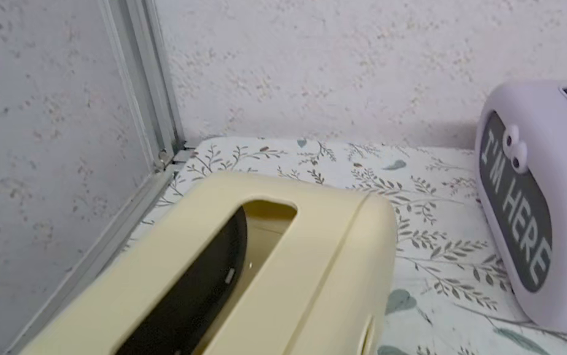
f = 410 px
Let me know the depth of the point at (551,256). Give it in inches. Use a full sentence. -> From where the picture was taken, the point at (551,256) is about 8 inches away.
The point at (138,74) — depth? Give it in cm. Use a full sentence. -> The z-distance from the camera to the point at (138,74) is 46 centimeters.
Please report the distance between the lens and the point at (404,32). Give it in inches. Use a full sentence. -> Measured from the camera, the point at (404,32) is 16 inches away.
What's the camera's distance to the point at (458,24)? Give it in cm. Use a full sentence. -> The point at (458,24) is at a depth of 39 centimeters.
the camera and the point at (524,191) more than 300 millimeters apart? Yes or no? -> no
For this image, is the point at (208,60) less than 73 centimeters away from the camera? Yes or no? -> yes
